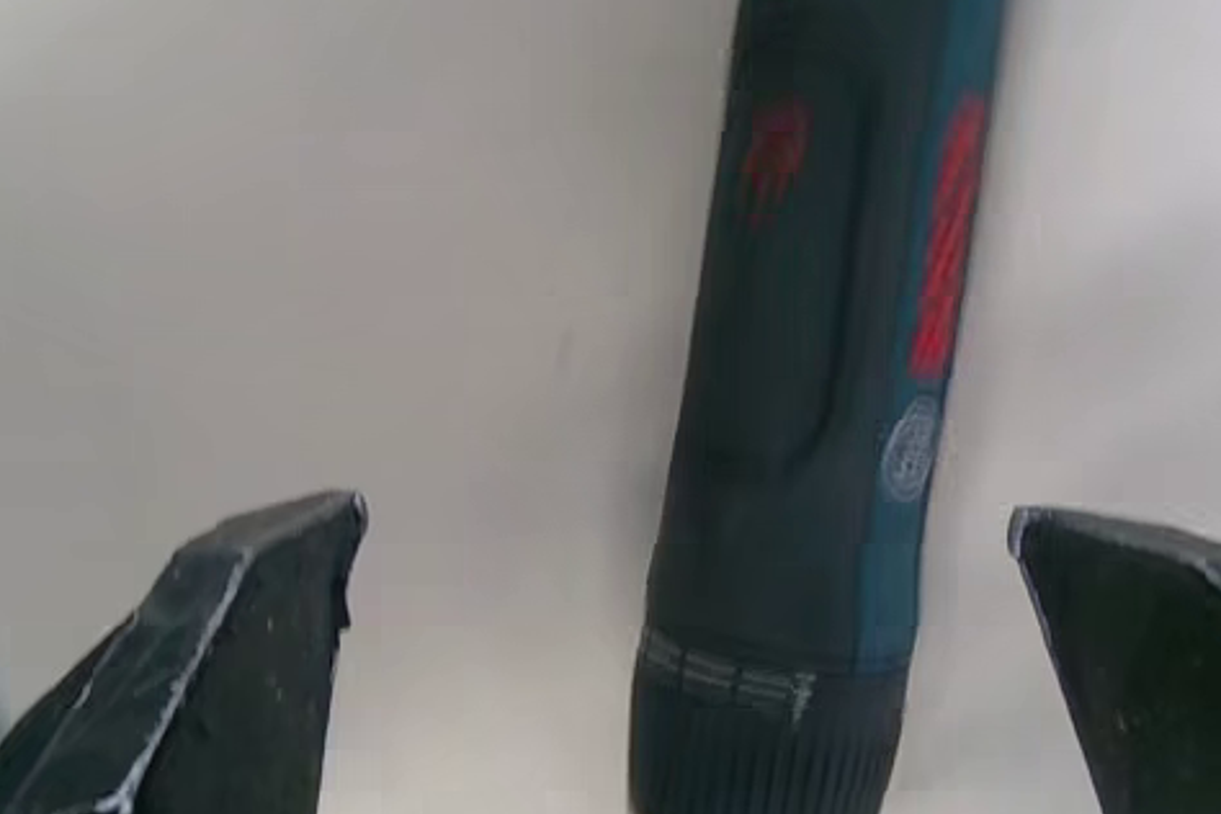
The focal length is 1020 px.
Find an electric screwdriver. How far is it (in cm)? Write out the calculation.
Position in the image: (786, 560)
Endpoints: (688, 371), (940, 409)
Apparent size = sqrt((940 - 688)**2 + (409 - 371)**2) = 255 px
Actual size ~ 3.5 cm
Depth = focal length * actual size / apparent size = 1020 * 3.5 / 255 = 14.0 cm
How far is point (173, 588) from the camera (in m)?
0.072
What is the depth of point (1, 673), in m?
0.192
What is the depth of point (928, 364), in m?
0.135
